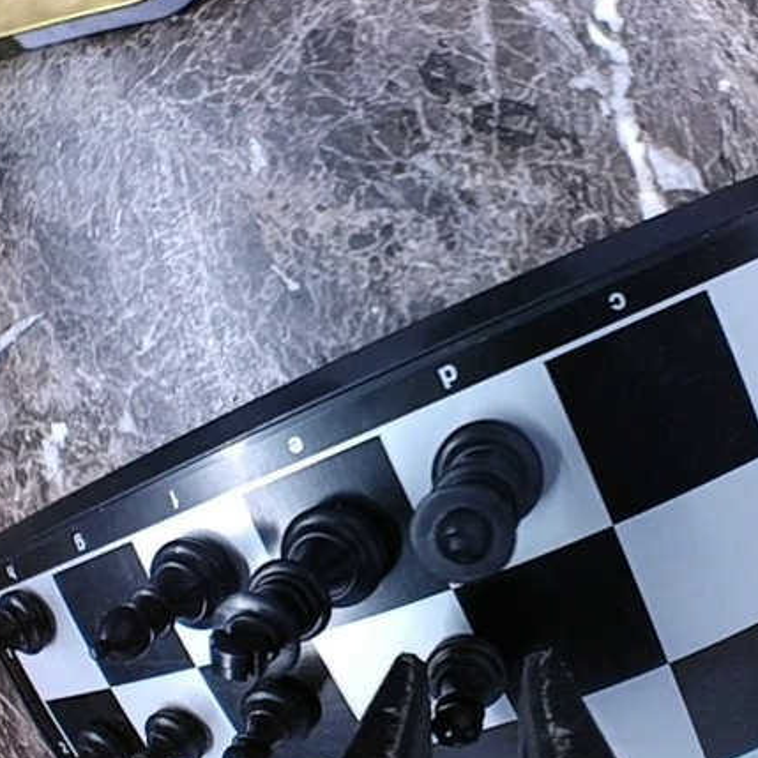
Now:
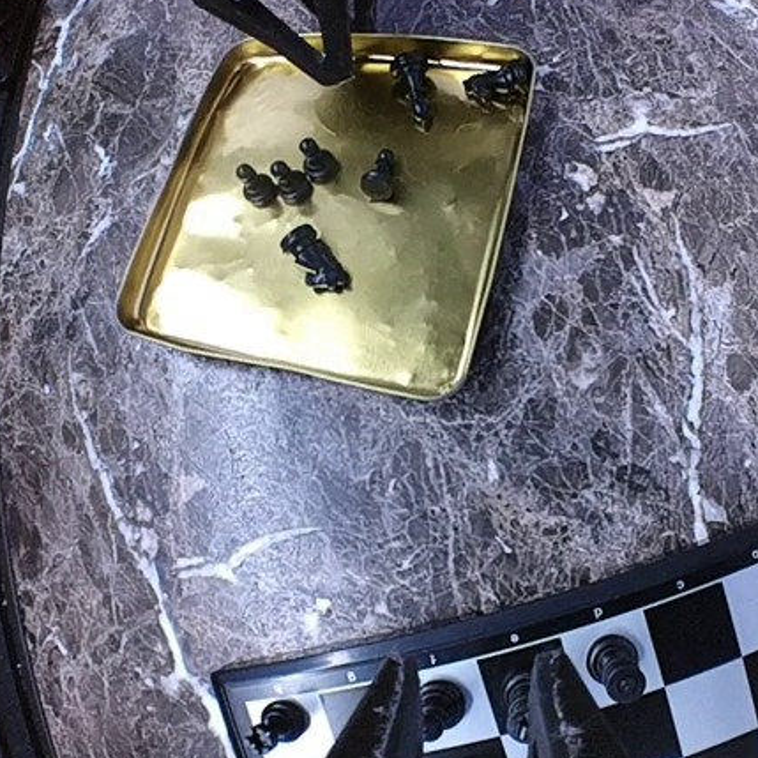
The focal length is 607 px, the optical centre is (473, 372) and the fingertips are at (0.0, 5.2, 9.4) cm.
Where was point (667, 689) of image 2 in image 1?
[618, 531]
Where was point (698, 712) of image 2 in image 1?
[690, 572]
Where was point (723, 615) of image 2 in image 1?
[720, 364]
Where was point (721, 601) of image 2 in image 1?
[712, 333]
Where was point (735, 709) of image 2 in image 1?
out of view
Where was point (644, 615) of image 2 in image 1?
[547, 374]
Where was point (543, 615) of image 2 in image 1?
[342, 391]
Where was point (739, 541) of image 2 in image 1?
[731, 206]
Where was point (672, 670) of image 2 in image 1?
[624, 488]
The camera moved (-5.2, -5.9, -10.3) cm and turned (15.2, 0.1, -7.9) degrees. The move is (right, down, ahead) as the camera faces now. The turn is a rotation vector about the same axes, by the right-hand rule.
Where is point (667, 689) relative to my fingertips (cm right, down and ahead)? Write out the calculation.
In image 1: (618, 531)
Lens distortion: too large to triangulate
Estimated depth ≈ 19.5 cm
Right of the camera ≈ 7.1 cm
Down from the camera ≈ 11.7 cm
Offset = (right, down, depth) − fingertips = (7.1, 11.7, 19.5) − (0.0, 5.2, 9.4) = (7.1, 6.5, 10.1) cm
Between the fingers? no
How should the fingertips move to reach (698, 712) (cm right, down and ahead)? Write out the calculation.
In image 1: (690, 572)
Lens distortion: too large to triangulate
Estimated depth ≈ 19.1 cm
Right of the camera ≈ 8.4 cm
Down from the camera ≈ 12.7 cm
Offset = (right, down, depth) − fingertips = (8.4, 12.7, 19.1) − (0.0, 5.2, 9.4) = (8.4, 7.5, 9.7) cm
Between the fingers? no
